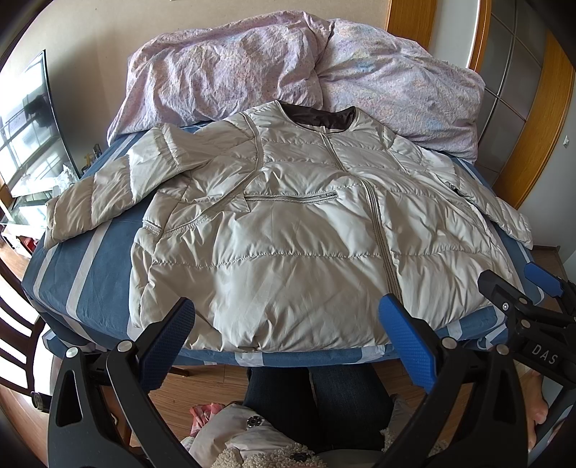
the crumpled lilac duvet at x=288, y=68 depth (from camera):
437mm
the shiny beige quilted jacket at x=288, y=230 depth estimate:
230mm
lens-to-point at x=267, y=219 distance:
238mm
